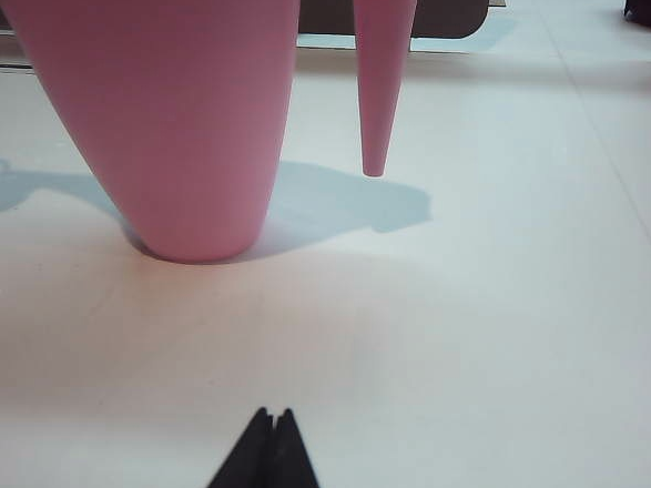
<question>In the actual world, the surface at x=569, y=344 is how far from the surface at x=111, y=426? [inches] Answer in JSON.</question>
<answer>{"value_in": 9.2}</answer>
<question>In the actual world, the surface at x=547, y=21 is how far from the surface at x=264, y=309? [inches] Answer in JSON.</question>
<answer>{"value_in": 28.2}</answer>
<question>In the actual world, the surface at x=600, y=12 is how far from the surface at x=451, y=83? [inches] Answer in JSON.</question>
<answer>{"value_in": 16.9}</answer>
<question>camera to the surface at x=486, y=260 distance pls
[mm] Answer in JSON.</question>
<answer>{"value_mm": 327}</answer>
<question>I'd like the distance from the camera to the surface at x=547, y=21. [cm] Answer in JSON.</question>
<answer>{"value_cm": 77.2}</answer>
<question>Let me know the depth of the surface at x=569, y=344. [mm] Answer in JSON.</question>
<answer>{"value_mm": 271}</answer>
